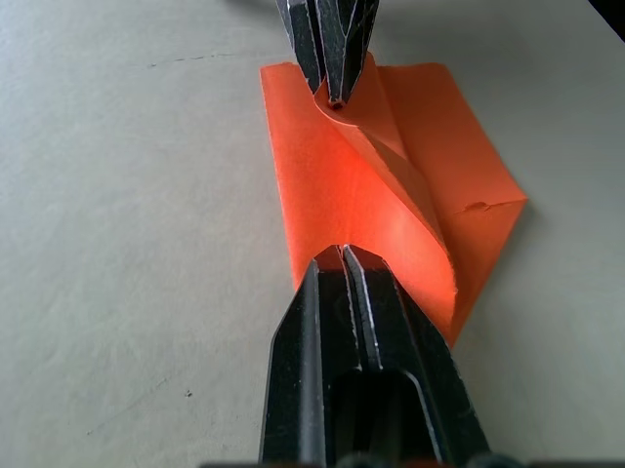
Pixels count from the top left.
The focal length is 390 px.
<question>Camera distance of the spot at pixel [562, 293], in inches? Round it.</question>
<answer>4</answer>
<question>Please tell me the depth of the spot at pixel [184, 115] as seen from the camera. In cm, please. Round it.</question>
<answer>13</answer>
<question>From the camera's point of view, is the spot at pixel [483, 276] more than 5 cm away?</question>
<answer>Yes.</answer>
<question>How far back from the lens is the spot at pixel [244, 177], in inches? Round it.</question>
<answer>5</answer>
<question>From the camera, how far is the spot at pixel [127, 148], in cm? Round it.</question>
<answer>13</answer>
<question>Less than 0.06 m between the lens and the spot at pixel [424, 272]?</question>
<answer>No.</answer>
